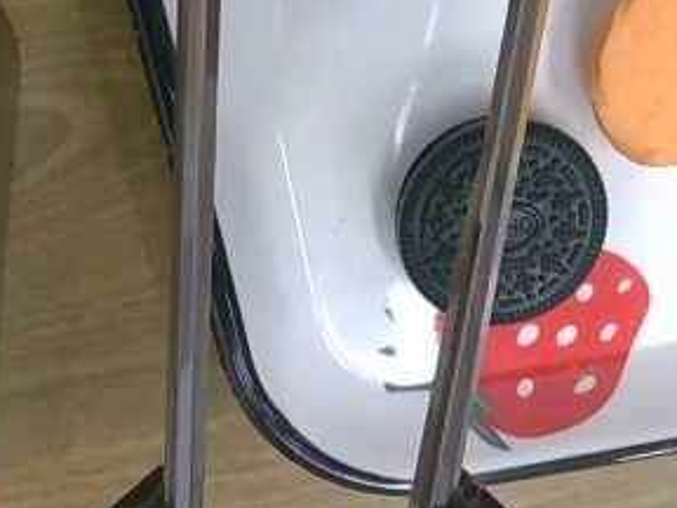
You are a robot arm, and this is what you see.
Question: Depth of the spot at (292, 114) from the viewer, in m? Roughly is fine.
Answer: 0.21 m

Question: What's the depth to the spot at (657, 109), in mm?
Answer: 195 mm

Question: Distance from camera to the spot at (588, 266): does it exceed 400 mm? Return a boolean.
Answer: false

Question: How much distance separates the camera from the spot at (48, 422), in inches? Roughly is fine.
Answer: 9 in

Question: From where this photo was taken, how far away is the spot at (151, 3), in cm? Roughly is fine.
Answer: 19 cm

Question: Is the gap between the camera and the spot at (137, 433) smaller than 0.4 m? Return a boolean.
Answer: true

